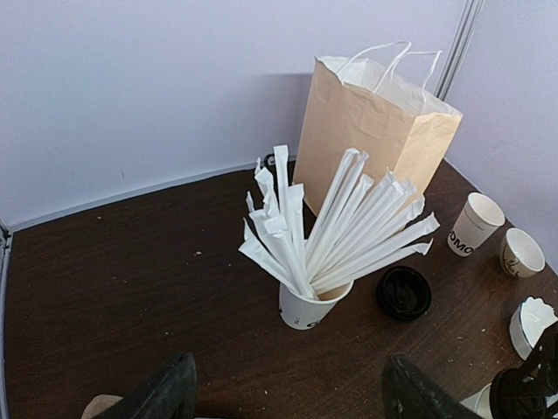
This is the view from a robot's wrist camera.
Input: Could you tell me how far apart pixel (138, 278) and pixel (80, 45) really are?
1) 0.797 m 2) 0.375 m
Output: 2
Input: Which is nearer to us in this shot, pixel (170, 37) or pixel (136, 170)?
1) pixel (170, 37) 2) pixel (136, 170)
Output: 1
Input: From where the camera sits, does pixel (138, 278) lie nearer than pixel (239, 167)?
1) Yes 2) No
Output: 1
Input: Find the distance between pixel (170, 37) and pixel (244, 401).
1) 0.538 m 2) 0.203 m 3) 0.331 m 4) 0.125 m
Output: 1
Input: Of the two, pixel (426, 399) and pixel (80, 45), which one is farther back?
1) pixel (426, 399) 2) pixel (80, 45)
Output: 2
